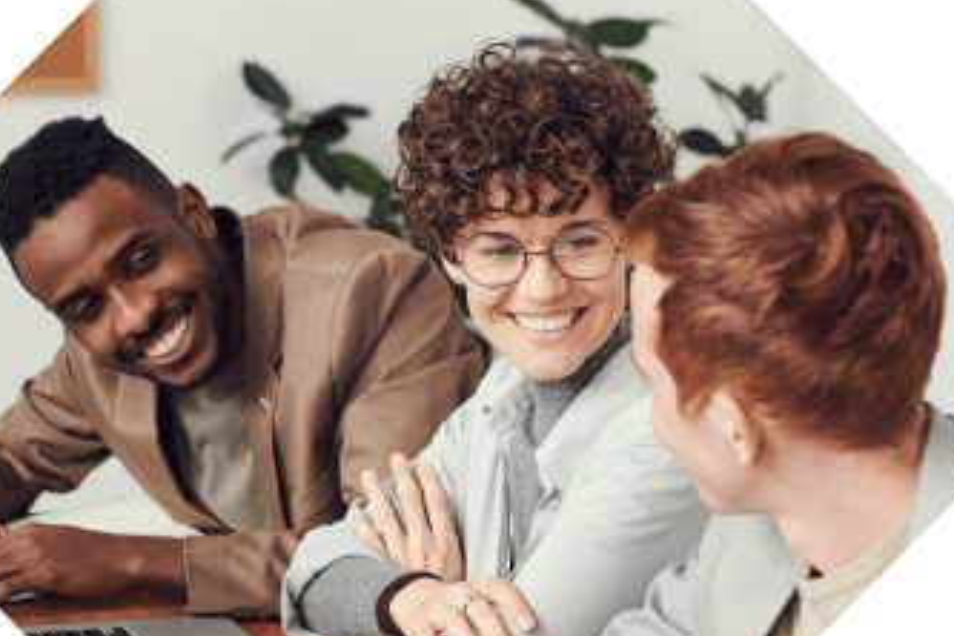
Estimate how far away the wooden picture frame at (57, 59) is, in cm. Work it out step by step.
Endpoints: (4, 93), (95, 1)
Real size: about 20.2 cm
Size in pixels = sqrt((95 - 4)^2 + (93 - 1)^2) = 129 px
Focal length: about 1700 px
Distance = focal length * real size / size in pixels = 1700 * 20.2 / 129 = 266.2 cm
